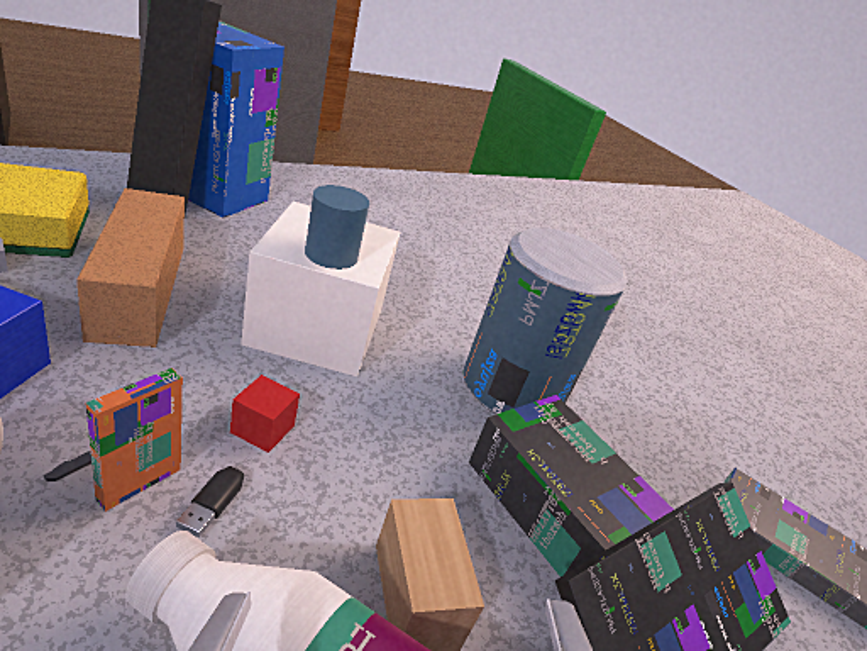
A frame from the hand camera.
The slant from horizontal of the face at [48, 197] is 0°.
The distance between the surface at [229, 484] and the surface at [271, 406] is 4.5 cm.
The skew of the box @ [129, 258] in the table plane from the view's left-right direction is 79°.
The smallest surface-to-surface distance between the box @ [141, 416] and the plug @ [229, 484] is 1.7 cm.
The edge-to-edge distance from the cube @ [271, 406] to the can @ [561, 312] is 12.0 cm.
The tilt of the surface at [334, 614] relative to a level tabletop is 19°.
